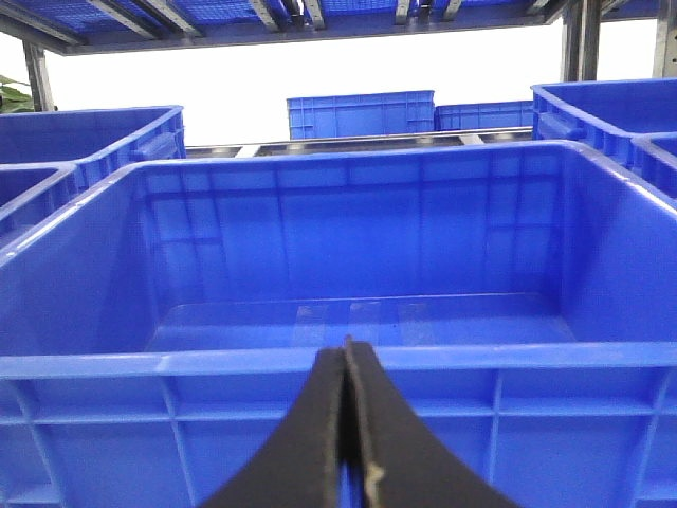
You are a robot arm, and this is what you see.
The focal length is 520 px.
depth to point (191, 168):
0.49 m
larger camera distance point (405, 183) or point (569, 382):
Point (405, 183)
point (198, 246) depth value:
0.52 m
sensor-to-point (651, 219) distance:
0.34 m
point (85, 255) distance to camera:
0.40 m
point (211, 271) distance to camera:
0.54 m
